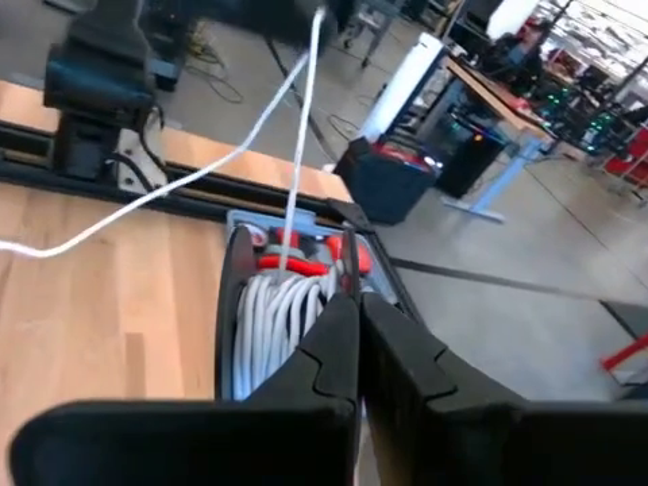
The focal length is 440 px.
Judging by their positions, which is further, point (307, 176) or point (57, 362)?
point (307, 176)

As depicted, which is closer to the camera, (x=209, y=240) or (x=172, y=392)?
(x=172, y=392)

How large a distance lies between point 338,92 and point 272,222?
12.354 ft

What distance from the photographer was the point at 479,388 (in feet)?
0.201

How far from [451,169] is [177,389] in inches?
132.03

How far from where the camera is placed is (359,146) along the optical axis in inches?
88.40

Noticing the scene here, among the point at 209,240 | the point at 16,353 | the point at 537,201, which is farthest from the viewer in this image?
the point at 537,201

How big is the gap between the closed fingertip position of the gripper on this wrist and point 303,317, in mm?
16

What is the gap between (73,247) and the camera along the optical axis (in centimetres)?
39.5

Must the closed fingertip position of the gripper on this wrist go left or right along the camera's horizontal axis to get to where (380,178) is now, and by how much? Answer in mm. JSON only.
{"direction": "right", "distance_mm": 286}

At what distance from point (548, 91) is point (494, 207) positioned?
39.86 inches

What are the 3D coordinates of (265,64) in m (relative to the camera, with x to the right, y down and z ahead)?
(-0.511, -1.546, 3.731)

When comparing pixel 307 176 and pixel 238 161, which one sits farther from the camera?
pixel 307 176

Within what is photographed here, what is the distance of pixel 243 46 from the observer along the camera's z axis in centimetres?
380.3

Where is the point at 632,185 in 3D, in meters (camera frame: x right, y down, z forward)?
(3.764, -0.702, 5.349)

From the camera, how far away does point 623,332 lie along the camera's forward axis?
3.130m

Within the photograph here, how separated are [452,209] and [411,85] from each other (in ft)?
4.150

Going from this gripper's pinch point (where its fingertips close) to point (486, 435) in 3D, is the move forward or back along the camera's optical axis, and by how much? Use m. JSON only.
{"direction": "back", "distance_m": 0.067}

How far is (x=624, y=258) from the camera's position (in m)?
4.407

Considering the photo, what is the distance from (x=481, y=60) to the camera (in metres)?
3.500

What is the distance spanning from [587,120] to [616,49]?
1.754 metres

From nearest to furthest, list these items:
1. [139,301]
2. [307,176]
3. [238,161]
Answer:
[139,301] → [238,161] → [307,176]

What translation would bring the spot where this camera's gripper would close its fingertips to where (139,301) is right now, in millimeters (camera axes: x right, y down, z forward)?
(-175, 35, 279)

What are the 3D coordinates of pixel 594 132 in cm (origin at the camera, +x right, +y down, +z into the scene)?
(206.9, -84.3, 334.7)

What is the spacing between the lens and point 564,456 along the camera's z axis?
35mm

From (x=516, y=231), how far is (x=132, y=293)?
3.682 metres

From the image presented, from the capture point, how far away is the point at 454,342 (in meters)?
2.056
